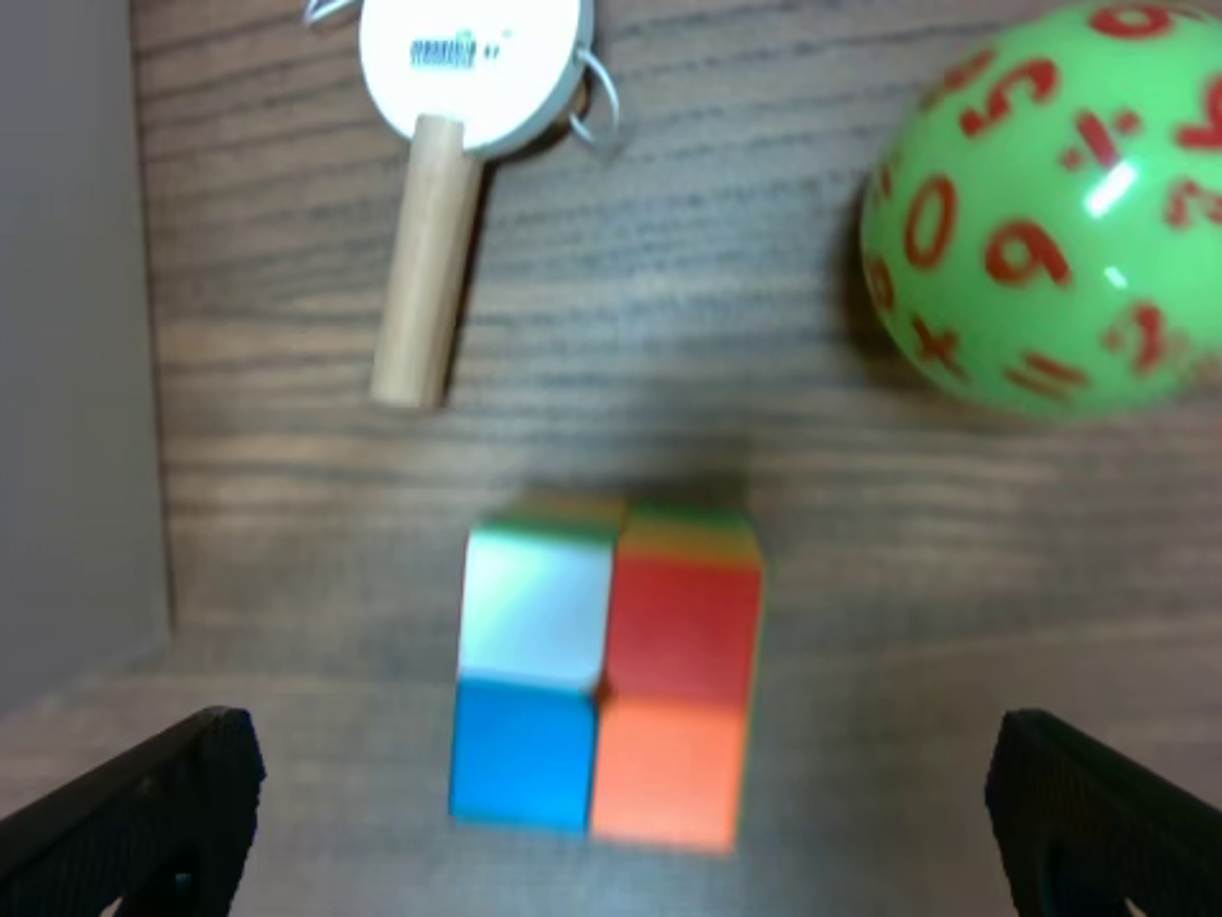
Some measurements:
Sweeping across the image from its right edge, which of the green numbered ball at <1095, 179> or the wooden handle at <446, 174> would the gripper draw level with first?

The green numbered ball

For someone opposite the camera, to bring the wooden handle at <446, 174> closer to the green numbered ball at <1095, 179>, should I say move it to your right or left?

Left

